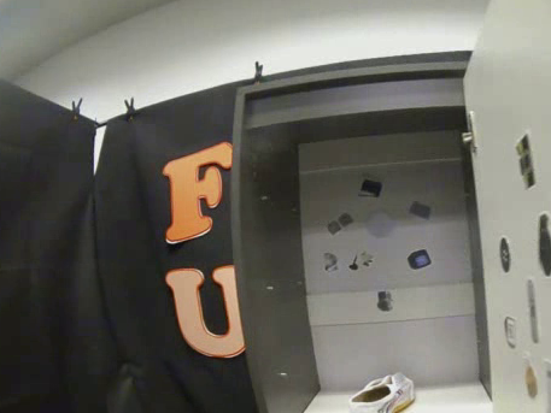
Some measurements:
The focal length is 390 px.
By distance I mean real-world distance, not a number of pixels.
**Give me the direct distance from point <241, 47> to point <235, 405>. Roughly is fine.**
About 57 inches apart.

**How far away does point <235, 405> sit from the point where this was shot? Roughly is fine.**
Roughly 42 inches.

**I need to know: is point <321, 15> nearer the camera than point <379, 281> is? Return a boolean.**
False

**What's the z-distance of point <241, 47> from the camera? Roughly is fine.**
59 inches from the camera.

**Does point <328, 252> appear closer to the camera than point <116, 149> in this picture? Return a boolean.**
True

**How far is point <320, 139> from me, looking through this camera? Roughly is fine.**
It's roughly 33 inches from the lens.

